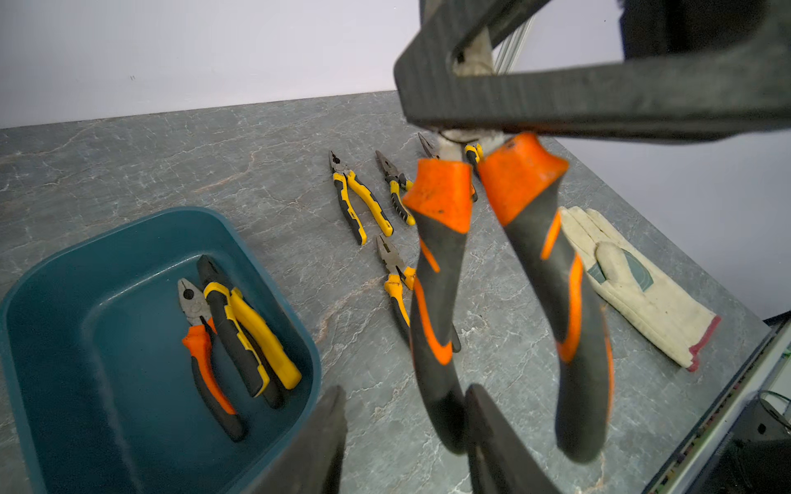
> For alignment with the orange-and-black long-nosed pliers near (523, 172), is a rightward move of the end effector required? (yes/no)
Yes.
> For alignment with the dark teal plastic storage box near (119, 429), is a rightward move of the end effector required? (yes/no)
No.
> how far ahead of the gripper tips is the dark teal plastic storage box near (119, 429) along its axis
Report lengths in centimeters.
Approximately 7.7 centimeters.
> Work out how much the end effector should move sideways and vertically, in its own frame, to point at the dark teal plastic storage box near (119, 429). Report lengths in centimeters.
Left by 23.0 centimeters / down by 14.3 centimeters.
